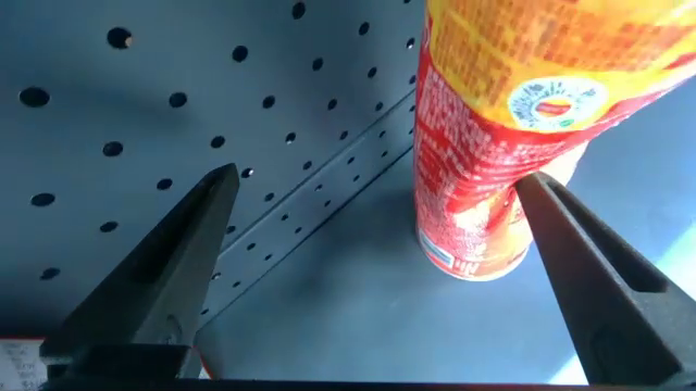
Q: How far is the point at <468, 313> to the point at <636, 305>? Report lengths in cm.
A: They're about 13.4 cm apart.
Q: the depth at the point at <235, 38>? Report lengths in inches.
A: Roughly 4.3 in.
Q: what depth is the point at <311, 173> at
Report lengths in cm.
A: It's roughly 19.2 cm from the lens.
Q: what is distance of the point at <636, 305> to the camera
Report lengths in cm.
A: Its depth is about 7.4 cm.
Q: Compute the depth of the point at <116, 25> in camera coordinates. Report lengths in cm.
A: It's 8.7 cm away.
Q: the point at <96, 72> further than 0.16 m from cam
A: no
